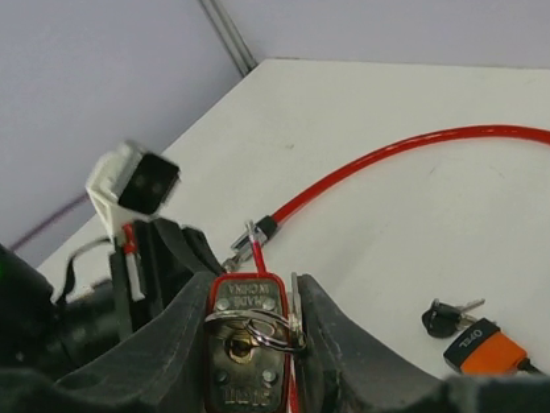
Which one's nearer, the point at (140, 269) or the point at (362, 21)? Use a full sentence. Answer: Measured from the camera, the closer of the point at (140, 269) and the point at (362, 21) is the point at (140, 269).
Is the point at (398, 244) less than 40 centimeters out from the lens? Answer: no
What's the depth to the point at (534, 108)? A rough figure will do. Tell me briefly. Answer: The point at (534, 108) sits 58 centimeters from the camera.
